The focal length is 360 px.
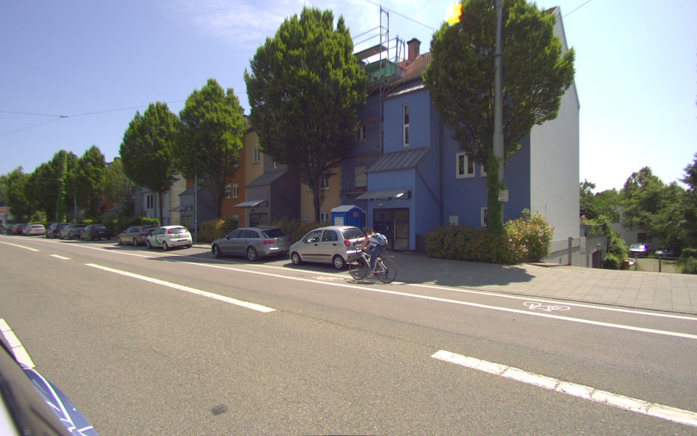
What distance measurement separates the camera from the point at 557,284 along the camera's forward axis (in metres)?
9.71

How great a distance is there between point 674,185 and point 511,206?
2064 inches

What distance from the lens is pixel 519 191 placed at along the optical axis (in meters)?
16.2

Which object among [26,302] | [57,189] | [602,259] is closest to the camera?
[26,302]

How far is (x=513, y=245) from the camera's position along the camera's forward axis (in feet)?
42.1

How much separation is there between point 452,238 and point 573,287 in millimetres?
5282

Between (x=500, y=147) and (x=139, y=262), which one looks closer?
(x=500, y=147)

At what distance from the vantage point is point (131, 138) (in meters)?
33.1

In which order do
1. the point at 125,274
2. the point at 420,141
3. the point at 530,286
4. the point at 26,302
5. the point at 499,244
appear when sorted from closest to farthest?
the point at 26,302 < the point at 530,286 < the point at 125,274 < the point at 499,244 < the point at 420,141

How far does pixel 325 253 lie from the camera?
521 inches

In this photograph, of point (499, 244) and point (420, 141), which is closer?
point (499, 244)

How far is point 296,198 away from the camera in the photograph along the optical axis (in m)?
26.1

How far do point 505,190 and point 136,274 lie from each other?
41.0 feet

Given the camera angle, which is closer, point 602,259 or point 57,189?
point 602,259

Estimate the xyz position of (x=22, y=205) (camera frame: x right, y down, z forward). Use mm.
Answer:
(-54539, -1909, 61672)

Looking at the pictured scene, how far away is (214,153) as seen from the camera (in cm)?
2636

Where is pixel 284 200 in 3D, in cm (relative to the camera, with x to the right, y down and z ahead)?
(-405, -113, 2516)

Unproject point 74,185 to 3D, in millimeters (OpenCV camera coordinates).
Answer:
(-33677, -3808, 45374)

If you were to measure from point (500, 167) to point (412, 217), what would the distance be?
4848mm

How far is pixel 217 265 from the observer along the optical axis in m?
14.5

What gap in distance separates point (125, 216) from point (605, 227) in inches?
1905

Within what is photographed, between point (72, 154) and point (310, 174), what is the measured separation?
170ft

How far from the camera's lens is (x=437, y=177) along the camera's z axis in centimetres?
1861
